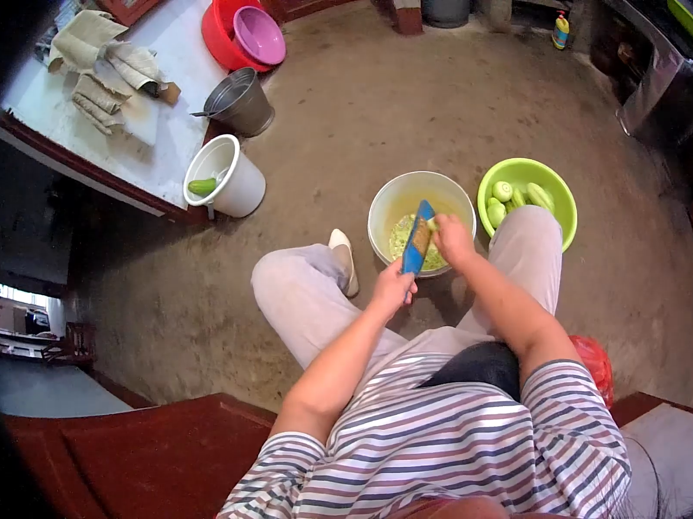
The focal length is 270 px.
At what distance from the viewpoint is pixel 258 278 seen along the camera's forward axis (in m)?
0.465

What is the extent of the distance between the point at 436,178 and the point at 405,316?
43.2 cm

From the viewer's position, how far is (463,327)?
477 millimetres

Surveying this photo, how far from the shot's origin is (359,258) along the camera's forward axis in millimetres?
858

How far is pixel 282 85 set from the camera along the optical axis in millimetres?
1318

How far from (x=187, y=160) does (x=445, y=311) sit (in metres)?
1.160

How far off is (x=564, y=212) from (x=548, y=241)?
15.15 inches

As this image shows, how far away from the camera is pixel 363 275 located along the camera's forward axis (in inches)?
33.16

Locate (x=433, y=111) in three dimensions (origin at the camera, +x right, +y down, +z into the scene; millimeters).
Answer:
(356, -642, 971)

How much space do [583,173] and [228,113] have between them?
5.141 feet

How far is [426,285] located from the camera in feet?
2.630

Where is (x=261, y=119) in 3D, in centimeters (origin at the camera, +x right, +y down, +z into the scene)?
(-43.3, -67.6, 112.1)

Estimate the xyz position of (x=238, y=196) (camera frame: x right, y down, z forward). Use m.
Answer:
(-0.384, -0.221, 0.869)

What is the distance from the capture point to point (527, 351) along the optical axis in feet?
0.905

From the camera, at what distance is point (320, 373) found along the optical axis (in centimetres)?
36.7

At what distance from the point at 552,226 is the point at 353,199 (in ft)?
2.232

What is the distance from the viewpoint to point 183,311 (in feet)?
3.730

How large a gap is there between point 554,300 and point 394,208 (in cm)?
46.0
